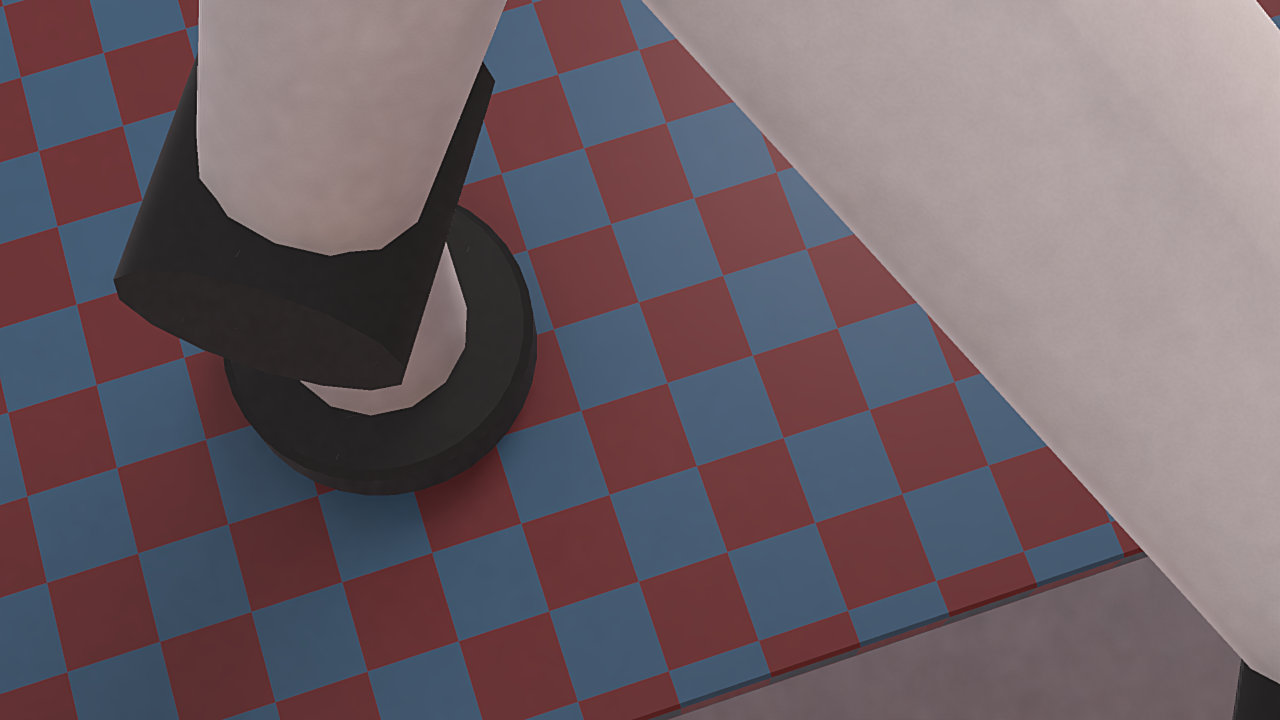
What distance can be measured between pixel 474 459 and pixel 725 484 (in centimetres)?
11.5

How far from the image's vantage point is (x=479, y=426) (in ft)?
2.536

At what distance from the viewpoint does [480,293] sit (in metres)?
0.792

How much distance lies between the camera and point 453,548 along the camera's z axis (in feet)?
2.597

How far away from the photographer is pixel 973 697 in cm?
149.5

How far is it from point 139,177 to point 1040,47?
64.7cm

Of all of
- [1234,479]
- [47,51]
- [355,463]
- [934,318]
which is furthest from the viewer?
[47,51]

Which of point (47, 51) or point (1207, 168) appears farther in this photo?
point (47, 51)

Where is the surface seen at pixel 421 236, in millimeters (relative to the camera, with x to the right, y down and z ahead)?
(-77, -43, 614)

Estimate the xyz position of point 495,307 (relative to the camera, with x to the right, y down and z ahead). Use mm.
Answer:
(-65, -24, 790)

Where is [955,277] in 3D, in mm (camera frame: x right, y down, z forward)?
(56, -15, 312)

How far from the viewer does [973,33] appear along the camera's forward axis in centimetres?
28.2

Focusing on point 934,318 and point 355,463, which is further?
point 355,463

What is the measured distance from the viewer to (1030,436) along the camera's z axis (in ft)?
2.639

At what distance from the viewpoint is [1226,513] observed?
0.318 m

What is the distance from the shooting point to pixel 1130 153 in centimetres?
28.9

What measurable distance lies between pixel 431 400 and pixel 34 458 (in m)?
0.191

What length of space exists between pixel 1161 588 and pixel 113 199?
1.017 metres

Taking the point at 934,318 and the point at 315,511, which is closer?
the point at 934,318

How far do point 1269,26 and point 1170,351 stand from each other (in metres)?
0.060

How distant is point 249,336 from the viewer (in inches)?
24.87

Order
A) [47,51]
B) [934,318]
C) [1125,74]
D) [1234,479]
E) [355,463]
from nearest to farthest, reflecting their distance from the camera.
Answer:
[1125,74] < [1234,479] < [934,318] < [355,463] < [47,51]

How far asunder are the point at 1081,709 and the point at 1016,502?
0.762m
